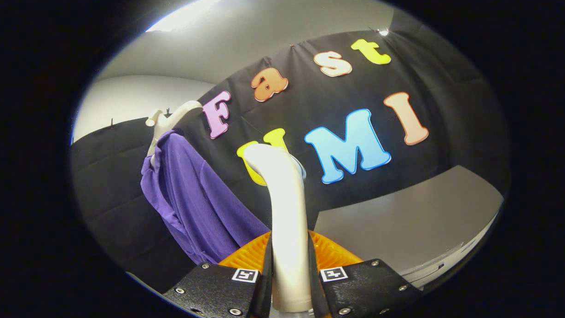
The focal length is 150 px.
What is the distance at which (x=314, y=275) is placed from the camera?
59 mm

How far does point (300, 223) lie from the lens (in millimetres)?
115

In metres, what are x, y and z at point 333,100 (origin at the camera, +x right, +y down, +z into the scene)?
(0.245, -0.330, 0.654)

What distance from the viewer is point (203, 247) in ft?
0.857

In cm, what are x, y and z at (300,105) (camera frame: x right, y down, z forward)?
(9.1, -31.7, 73.1)

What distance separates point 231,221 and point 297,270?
223mm

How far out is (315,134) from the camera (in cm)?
71.7

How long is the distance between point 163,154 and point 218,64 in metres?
2.729

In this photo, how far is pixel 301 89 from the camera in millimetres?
717

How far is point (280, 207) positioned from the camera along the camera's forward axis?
12.5 cm

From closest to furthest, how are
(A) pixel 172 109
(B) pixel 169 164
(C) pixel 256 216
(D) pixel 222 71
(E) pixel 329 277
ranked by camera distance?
(E) pixel 329 277
(B) pixel 169 164
(C) pixel 256 216
(A) pixel 172 109
(D) pixel 222 71

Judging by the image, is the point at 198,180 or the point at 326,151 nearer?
the point at 198,180

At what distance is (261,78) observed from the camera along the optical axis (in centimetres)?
81.2

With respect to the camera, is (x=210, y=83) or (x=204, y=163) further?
(x=210, y=83)

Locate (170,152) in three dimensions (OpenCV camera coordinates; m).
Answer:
(-0.255, -0.021, 0.276)

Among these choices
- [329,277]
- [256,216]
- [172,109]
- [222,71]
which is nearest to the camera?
[329,277]

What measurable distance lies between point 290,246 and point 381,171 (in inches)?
26.48

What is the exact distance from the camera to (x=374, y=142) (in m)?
0.594

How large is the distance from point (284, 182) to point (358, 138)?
2.010ft

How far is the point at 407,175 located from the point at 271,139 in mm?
741

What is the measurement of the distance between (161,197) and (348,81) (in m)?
0.927

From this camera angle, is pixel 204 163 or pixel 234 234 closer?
pixel 234 234

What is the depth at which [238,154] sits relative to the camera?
88.9 cm
